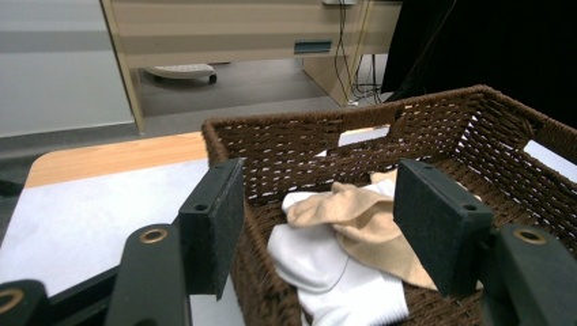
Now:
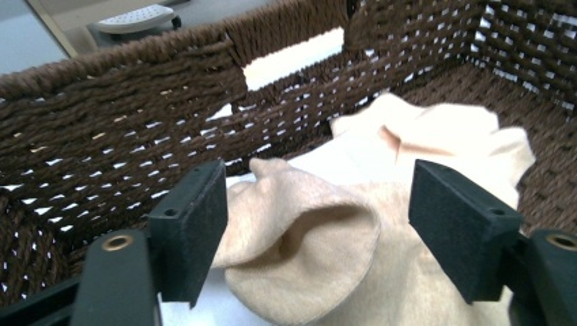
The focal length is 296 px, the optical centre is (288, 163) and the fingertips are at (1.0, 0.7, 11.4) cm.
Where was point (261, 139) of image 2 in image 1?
[332, 175]
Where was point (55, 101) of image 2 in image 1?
[263, 130]
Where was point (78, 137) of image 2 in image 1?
[259, 149]
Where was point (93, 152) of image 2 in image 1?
[260, 158]
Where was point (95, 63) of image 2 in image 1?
[288, 117]
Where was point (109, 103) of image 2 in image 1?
[280, 136]
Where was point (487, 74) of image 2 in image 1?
[464, 166]
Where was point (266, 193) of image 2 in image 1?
[349, 197]
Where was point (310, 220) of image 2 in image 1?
[377, 209]
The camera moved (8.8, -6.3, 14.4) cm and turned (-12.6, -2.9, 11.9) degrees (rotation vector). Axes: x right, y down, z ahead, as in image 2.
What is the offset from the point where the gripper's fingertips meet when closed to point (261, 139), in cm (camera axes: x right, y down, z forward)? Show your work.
Match in image 1: (332, 175)
Lens distortion: small
Corrected for the turn = (332, 175) rotated by (12.6, 2.9, -11.9) degrees = (343, 98)
Parallax in x = 343 - 261 = 82 px
Pixels from centre = 343 - 288 = 55 px
Depth = (focal length × move right - pixels from centre × move ahead) / parallax = (296 × 8.8 - 55 × 14.4) / 82 = (2604.8 - 792) / 82 = 1812.8 / 82 = 22.1 cm
Right of the camera = (x - centre x) × depth / focal length = (261 - 288) × 22.1 / 296 = -2.0 cm
Down from the camera = (y - centre y) × depth / focal length = (139 - 163) × 22.1 / 296 = -1.8 cm
Offset = (right, down, depth) - fingertips = (-2.0, -1.8, 22.1) - (1.0, 0.7, 11.4) = (-3.0, -2.5, 10.7) cm
Between the fingers? no
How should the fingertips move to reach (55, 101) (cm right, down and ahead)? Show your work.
Match in image 1: (263, 130)
Lens distortion: small
Corrected for the turn = (263, 130) rotated by (12.6, 2.9, -11.9) degrees = (264, 67)
Parallax in x = 264 - 55 = 209 px
Pixels from centre = 264 - 288 = -24 px
Depth = (focal length × move right - pixels from centre × move ahead) / parallax = (296 × 8.8 - (-24) × 14.4) / 209 = (2604.8 - (-345.6)) / 209 = 2950.4 / 209 = 14.1 cm
Right of the camera ≈ -11.3 cm
Down from the camera ≈ -3.0 cm
Offset = (right, down, depth) - fingertips = (-11.3, -3.0, 14.1) - (1.0, 0.7, 11.4) = (-12.3, -3.7, 2.7) cm
Between the fingers? no
